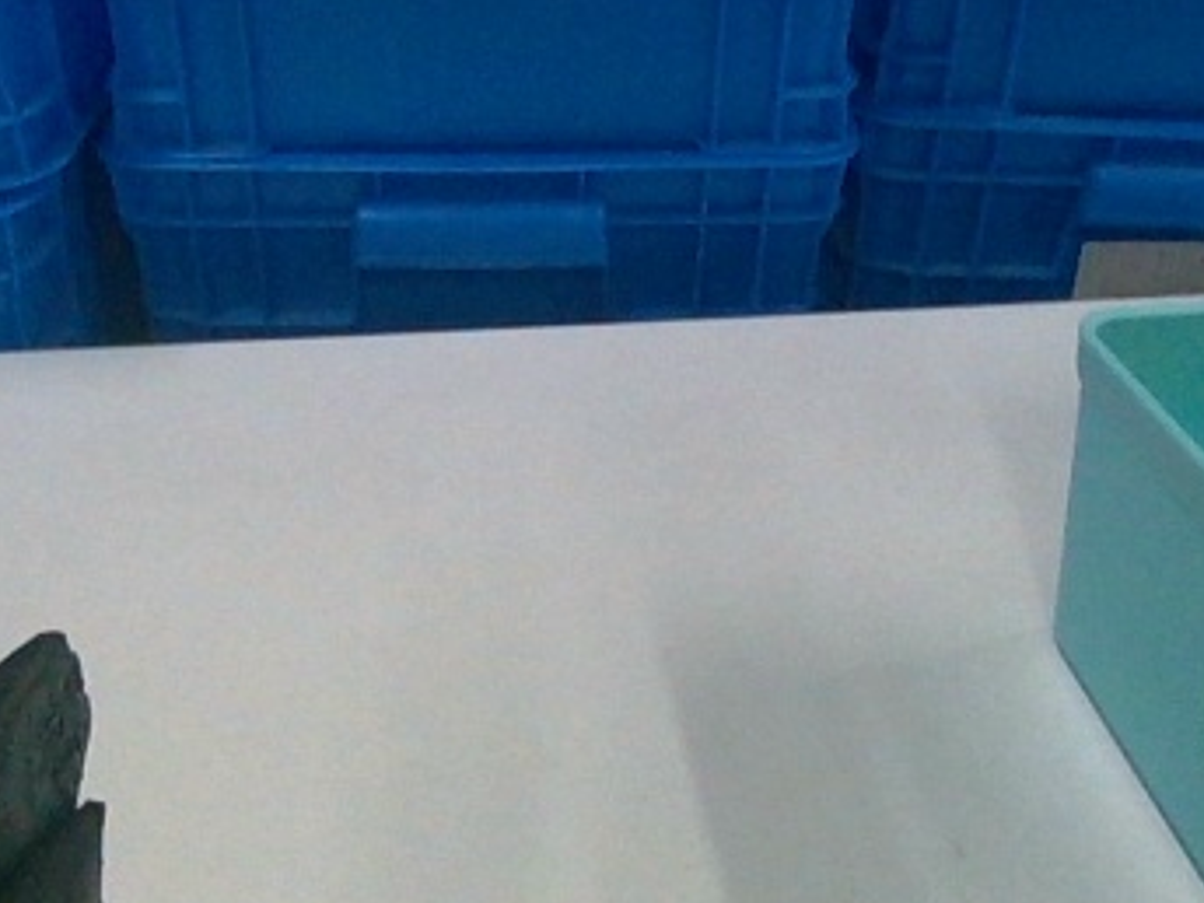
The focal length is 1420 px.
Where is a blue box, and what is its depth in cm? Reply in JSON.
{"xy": [600, 236], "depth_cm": 58.0}
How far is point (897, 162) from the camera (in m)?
0.63
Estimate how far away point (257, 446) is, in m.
0.49
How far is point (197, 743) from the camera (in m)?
0.37
